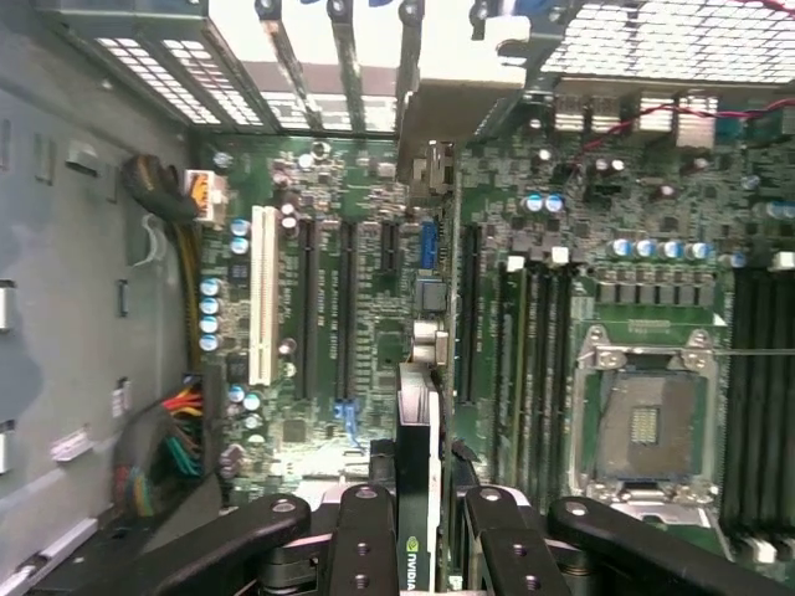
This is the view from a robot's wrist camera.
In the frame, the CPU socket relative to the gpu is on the right.
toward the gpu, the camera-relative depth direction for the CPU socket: closer
